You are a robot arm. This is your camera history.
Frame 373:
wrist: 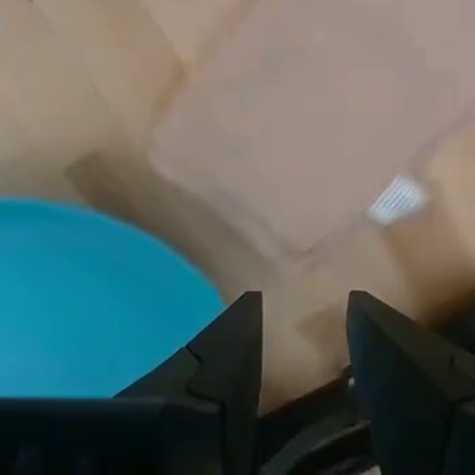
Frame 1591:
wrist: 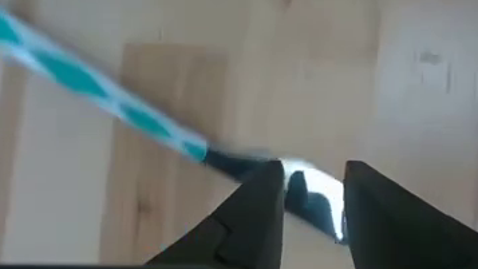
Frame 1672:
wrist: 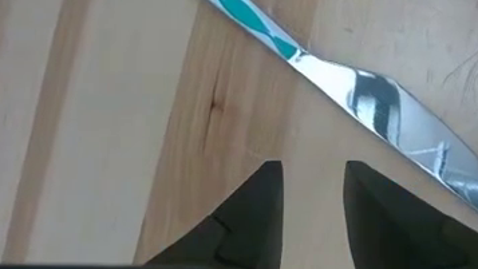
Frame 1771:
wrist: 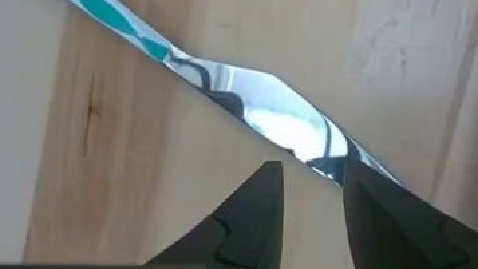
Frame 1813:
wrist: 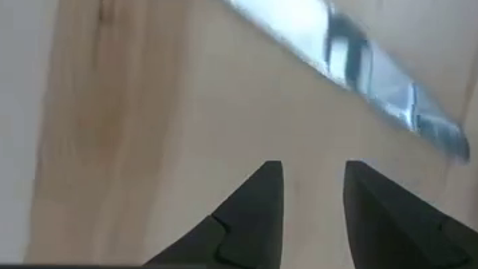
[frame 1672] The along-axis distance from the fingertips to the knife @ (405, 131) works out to 3.8cm.
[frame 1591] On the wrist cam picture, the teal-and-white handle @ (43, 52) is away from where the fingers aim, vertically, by 2.0cm up.
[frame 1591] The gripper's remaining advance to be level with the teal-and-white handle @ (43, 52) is 4.7cm.
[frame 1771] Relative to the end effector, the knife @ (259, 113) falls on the left.
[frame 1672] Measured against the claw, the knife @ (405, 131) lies right.
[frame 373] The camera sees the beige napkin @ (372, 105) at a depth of 22.4cm.
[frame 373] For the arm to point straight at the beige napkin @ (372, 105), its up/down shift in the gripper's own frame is 3.6cm up.
